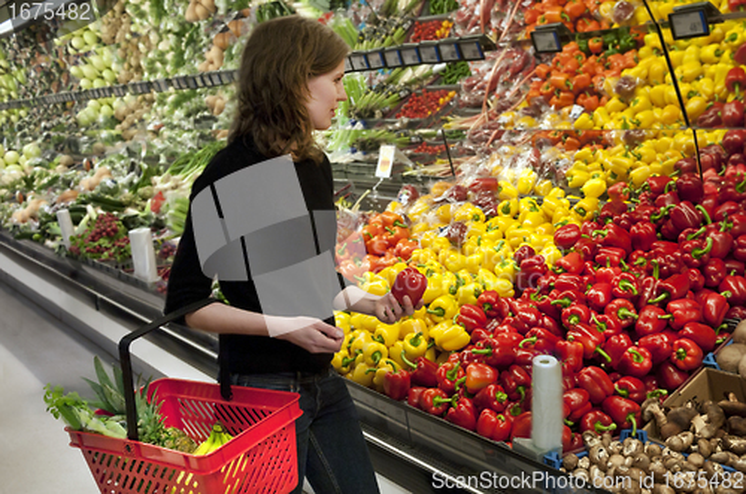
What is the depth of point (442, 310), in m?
2.654
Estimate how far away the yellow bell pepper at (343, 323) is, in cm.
285.9
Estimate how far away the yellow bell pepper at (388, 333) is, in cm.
263.0
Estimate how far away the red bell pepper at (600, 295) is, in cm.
244.9
